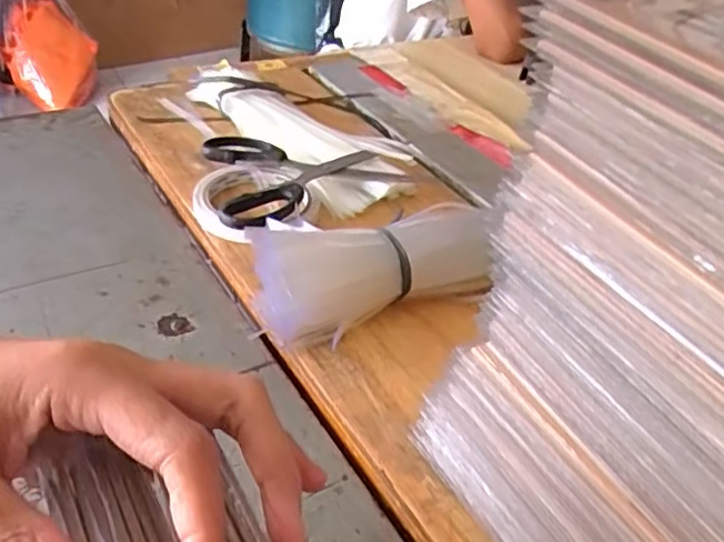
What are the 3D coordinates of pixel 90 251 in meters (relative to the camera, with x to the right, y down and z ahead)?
(-0.197, -0.014, 0.482)

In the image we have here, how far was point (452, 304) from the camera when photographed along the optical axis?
450mm

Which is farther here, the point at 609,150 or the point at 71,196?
the point at 71,196

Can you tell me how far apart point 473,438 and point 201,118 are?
441mm

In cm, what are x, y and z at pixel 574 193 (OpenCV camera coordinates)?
(7.4, -2.7, 23.0)

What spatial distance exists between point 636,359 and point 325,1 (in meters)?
2.084

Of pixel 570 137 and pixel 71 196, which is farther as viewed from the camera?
pixel 71 196

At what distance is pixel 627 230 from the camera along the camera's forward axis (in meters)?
0.213

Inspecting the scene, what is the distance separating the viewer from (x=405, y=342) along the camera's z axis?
42.7cm

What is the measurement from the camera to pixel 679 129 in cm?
18.8

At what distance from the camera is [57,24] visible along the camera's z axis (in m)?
2.239

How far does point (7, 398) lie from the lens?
17.2 centimetres

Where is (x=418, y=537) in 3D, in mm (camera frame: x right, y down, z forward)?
(28, 131, 329)

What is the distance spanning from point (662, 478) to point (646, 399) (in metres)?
0.035

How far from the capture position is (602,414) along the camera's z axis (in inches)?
10.07

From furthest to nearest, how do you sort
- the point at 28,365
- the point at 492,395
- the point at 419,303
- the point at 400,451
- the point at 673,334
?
the point at 419,303, the point at 400,451, the point at 492,395, the point at 673,334, the point at 28,365

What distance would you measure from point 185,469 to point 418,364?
262 mm

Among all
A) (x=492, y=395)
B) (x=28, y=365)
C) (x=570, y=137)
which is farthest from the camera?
(x=492, y=395)

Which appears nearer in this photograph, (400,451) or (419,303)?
(400,451)

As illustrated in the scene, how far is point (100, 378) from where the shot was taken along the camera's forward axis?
6.97 inches

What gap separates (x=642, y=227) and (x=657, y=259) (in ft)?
0.036

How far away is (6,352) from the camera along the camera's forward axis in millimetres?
180

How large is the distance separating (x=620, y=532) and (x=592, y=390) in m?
0.056
